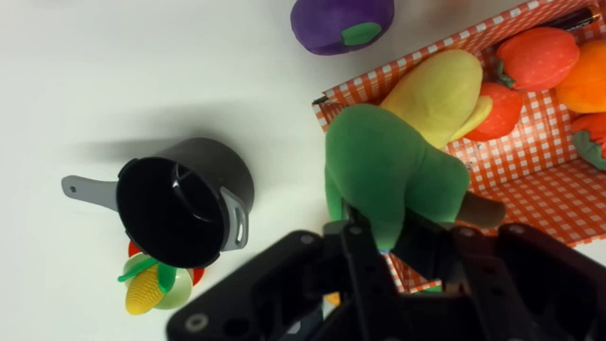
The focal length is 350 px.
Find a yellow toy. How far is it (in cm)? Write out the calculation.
Pixel: (438, 95)
Edge pixels: (412, 70), (470, 115)
Span in pixels = √((470 - 412)² + (115 - 70)²) = 73 px
Physical span ≈ 5.2 cm
Distance = focal length × physical span / span in pixels = 350 × 5.2 / 73 = 24.9 cm
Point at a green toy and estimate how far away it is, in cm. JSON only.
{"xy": [378, 161], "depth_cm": 14.7}
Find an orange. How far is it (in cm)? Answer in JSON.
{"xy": [587, 76], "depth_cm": 27.1}
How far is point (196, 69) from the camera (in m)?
0.36
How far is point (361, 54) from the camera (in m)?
0.33
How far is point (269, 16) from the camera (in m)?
0.33
